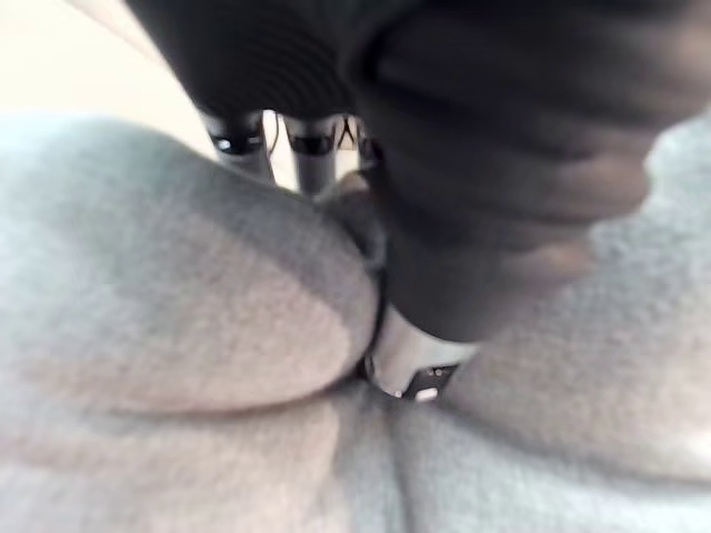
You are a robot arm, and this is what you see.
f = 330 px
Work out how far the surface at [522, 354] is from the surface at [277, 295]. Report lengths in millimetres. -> That's roughly 64 mm.
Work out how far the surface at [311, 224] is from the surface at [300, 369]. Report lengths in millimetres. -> That's roughly 36 mm.
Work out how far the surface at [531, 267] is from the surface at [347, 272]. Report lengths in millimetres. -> That's roughly 42 mm.
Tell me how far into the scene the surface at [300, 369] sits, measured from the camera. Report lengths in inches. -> 3.3 in, roughly.
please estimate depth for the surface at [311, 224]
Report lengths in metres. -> Looks like 0.085 m.
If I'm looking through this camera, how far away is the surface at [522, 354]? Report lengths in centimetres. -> Depth: 8.7 cm.
